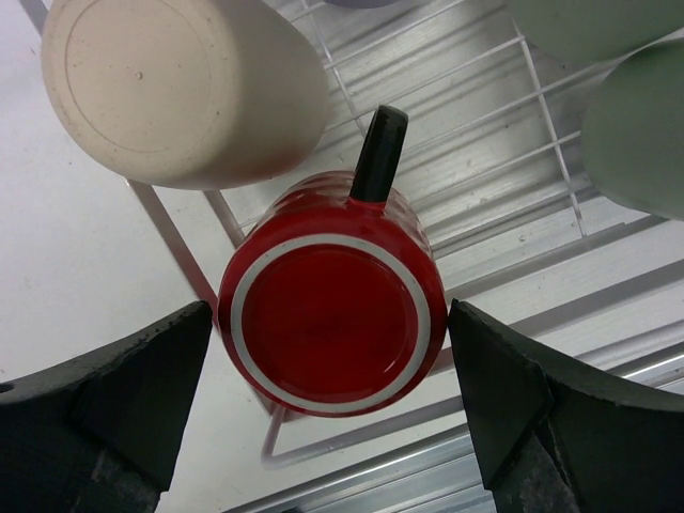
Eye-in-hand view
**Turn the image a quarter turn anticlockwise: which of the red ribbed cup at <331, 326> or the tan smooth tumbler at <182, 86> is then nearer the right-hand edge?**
The red ribbed cup

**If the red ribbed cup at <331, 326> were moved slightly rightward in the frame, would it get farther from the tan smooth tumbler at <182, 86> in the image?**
Yes

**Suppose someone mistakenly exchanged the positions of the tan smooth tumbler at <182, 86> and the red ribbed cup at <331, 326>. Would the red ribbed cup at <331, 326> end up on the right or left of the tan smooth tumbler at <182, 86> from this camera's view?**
Left

